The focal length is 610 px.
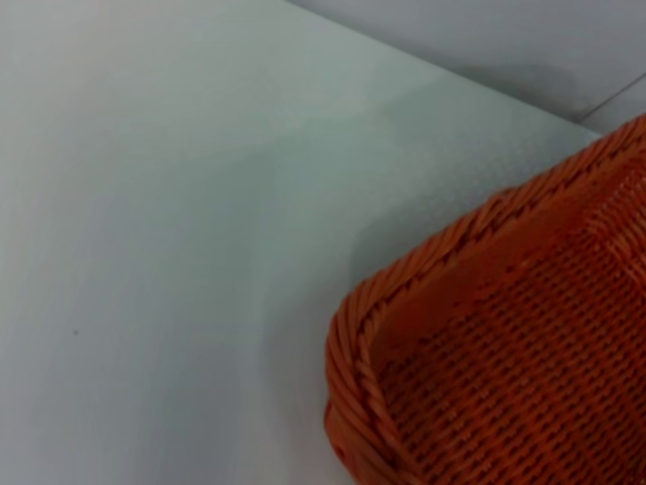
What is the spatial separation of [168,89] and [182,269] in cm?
10.0

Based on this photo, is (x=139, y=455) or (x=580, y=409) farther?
(x=580, y=409)

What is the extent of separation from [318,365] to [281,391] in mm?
23

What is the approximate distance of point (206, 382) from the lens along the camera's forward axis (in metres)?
0.28

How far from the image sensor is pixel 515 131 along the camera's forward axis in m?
0.41

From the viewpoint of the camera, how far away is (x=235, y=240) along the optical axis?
1.005ft

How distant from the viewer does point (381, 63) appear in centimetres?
39.9

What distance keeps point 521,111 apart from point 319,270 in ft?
0.65

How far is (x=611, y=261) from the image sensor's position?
409 mm

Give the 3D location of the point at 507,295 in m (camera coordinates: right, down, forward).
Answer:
(0.116, 0.030, 0.374)

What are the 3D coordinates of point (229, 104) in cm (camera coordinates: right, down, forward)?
(-4.7, -7.7, 33.6)

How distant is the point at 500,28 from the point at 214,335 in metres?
0.24

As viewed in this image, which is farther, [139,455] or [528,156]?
[528,156]

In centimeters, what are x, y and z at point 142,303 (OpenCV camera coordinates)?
(-7.8, 2.6, 27.6)

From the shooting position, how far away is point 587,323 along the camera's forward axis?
383mm

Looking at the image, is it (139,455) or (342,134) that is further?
(342,134)

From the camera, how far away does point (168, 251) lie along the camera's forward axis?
0.29m

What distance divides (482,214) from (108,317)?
0.17 meters

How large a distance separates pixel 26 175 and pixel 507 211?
0.22 meters

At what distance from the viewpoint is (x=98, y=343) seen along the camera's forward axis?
0.26 metres

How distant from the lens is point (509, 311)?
0.37 metres
